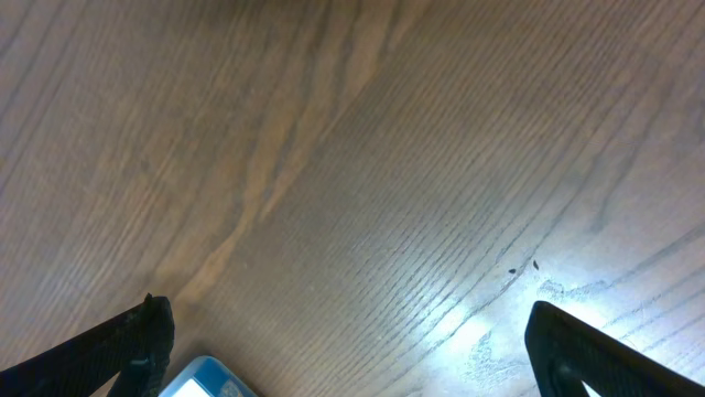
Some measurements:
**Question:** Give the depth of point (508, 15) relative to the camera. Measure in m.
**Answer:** Approximately 0.211 meters.

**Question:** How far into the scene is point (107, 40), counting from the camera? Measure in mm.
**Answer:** Approximately 262 millimeters.

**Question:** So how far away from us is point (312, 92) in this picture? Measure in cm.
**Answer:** Approximately 24.3 centimeters.

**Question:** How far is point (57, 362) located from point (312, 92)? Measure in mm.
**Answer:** Approximately 209 millimeters.

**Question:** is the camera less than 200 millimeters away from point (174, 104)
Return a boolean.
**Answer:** False

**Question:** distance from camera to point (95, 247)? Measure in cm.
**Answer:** Approximately 30.6 centimeters.

